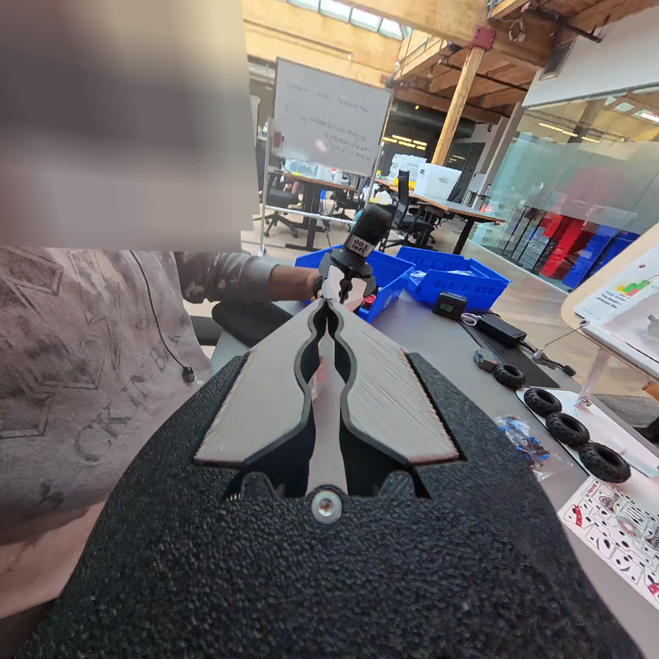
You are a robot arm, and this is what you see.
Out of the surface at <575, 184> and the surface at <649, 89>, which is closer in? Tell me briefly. The closer one is the surface at <649, 89>.
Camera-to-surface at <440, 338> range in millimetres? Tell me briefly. Looks like 652 millimeters.
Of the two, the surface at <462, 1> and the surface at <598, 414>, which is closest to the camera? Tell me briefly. The surface at <598, 414> is closer to the camera.
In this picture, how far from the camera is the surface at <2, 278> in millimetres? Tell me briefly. Approximately 179 millimeters.
